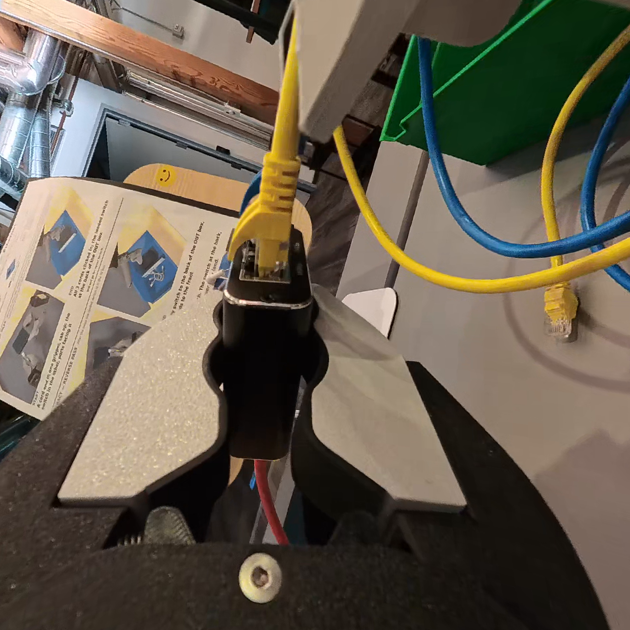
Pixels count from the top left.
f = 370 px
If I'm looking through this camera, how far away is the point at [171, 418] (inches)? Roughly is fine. Looking through the camera, the point at [171, 418] is about 3 inches away.
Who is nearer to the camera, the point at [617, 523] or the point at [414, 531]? Between the point at [617, 523] and the point at [414, 531], the one closer to the camera is the point at [414, 531].
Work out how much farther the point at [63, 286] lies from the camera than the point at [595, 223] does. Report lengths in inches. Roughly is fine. The point at [63, 286] sits deeper in the scene than the point at [595, 223], by 6 inches.
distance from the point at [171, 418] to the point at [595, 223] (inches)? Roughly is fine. The estimated distance from the point at [595, 223] to the point at [171, 418] is 10 inches.
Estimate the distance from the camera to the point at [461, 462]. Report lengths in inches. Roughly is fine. The camera is separated from the point at [461, 462] by 3 inches.
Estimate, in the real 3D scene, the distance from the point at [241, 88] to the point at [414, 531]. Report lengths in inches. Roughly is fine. distance from the point at [241, 88] to the point at [414, 531] is roughly 128 inches
